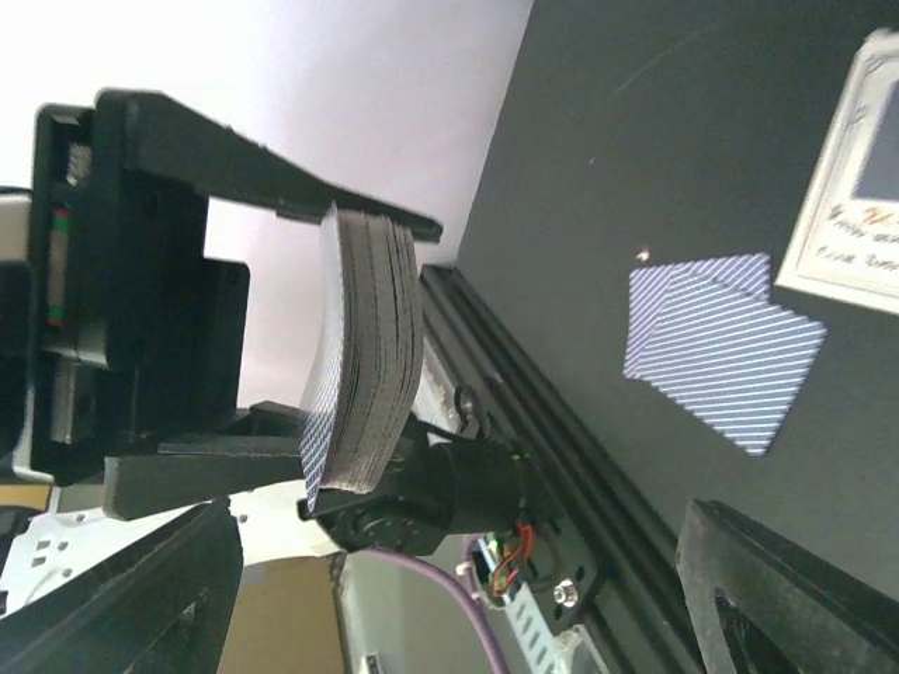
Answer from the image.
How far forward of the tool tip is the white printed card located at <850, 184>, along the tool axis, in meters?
0.129
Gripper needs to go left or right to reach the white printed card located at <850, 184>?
right
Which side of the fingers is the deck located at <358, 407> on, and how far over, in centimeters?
left 2.1
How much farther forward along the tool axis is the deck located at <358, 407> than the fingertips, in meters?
0.025
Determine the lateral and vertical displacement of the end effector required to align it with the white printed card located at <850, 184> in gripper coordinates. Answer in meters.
right 0.140 / up 0.036
